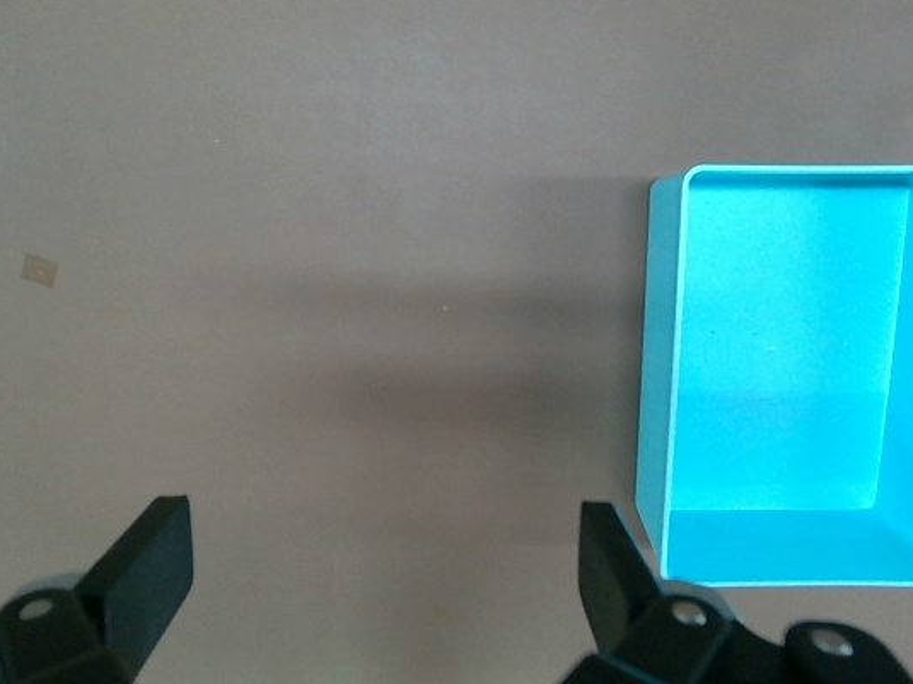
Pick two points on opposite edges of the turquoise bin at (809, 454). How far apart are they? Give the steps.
Actual size ≈ 33.2 cm
Edges: (807, 168), (807, 584)
Size in pixels = 584 − 168 = 416 px
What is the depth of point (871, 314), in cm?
57.3
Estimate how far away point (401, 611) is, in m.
0.616
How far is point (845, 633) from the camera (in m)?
0.096
